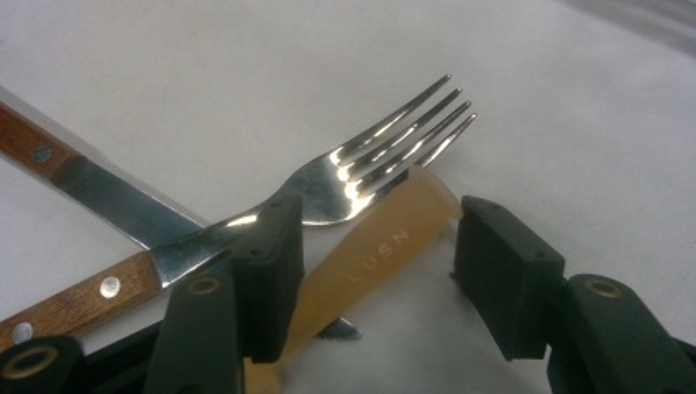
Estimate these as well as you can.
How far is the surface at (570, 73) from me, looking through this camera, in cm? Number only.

12.5

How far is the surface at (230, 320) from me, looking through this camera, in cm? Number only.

5.6

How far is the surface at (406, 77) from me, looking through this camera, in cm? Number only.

12.8

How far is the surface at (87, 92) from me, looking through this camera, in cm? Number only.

13.6

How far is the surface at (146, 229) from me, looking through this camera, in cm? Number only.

11.7

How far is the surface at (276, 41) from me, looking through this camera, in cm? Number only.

13.6

